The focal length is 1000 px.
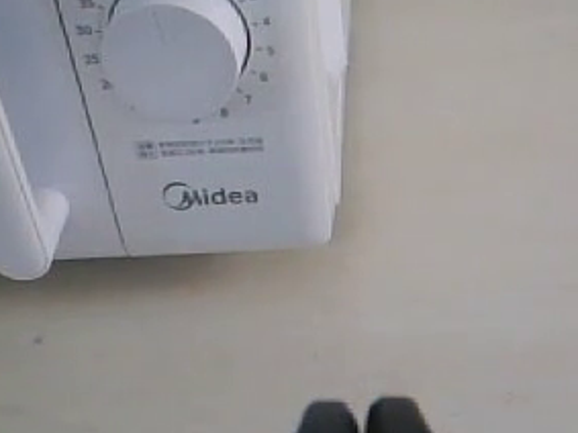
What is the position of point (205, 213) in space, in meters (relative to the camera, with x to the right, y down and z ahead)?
(-0.031, -0.001, 0.378)

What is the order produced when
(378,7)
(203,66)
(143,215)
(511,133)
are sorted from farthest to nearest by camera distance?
(378,7) > (511,133) > (143,215) > (203,66)

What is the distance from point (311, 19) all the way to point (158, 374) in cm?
14.0

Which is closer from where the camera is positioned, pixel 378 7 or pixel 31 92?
pixel 31 92

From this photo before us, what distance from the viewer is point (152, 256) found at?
395mm

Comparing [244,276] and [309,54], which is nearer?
[309,54]

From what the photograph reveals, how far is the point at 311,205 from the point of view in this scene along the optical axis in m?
0.38

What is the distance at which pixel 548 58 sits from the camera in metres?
0.52

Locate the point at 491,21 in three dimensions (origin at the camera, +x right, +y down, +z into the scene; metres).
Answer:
(0.115, -0.111, 0.563)

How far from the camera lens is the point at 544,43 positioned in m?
0.54

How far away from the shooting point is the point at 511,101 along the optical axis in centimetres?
49.4

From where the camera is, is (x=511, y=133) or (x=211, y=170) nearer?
(x=211, y=170)

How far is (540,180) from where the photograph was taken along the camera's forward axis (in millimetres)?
438

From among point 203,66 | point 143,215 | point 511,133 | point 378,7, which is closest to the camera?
point 203,66

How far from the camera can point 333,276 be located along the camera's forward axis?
1.329 feet

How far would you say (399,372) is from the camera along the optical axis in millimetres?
358

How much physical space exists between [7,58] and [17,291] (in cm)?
11.4

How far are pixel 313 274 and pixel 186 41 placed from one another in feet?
0.41

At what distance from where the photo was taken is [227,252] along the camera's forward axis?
42.5 cm

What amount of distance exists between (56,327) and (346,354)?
11.6cm

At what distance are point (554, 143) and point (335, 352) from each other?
161 millimetres

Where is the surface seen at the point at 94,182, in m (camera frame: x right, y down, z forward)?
(-0.071, -0.012, 0.375)

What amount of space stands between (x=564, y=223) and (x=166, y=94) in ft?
0.59
